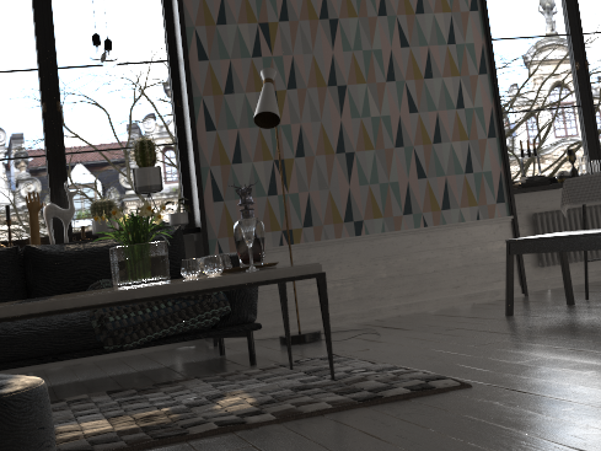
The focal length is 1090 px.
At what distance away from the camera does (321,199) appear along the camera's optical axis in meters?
7.72

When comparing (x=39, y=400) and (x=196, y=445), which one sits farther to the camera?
(x=196, y=445)

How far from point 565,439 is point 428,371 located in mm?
1728

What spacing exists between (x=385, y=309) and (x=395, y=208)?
2.35ft

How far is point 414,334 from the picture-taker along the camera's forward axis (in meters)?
6.29

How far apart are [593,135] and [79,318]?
4620mm

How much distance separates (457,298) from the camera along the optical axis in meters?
7.92

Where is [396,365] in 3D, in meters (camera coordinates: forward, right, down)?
(5.00, 0.44, 0.63)

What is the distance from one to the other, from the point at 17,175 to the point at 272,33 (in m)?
31.0

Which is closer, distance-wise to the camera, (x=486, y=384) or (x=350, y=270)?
(x=486, y=384)

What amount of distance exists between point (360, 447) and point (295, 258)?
14.6ft

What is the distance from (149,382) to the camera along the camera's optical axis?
18.8ft

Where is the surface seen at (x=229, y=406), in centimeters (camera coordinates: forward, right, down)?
(429, -26, 68)

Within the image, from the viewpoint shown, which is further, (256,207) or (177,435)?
(256,207)

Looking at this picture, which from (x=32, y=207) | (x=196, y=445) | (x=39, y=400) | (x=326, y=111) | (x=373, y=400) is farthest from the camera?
(x=326, y=111)

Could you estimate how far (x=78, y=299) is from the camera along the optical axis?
437 cm

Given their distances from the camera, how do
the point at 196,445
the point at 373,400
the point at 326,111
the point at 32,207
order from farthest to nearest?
the point at 326,111, the point at 32,207, the point at 373,400, the point at 196,445

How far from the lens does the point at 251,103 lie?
300 inches

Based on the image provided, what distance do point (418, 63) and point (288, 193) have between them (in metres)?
1.40

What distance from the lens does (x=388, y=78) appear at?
311 inches

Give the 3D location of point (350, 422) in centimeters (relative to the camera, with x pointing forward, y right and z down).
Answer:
(367, 17, 64)

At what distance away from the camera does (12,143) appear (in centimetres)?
3728

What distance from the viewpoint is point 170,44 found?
7.69 metres
